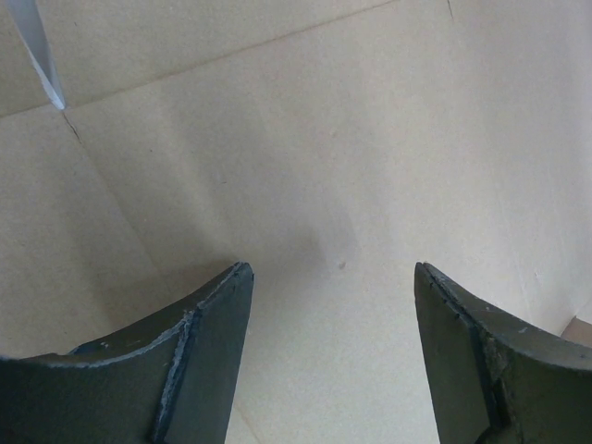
The depth of pixel (342, 217) is 17.8 centimeters.
Of pixel (361, 420) and pixel (532, 71), the shallower in depth is pixel (361, 420).
Measured from the camera, the closer of pixel (162, 80) and pixel (555, 95) is pixel (162, 80).
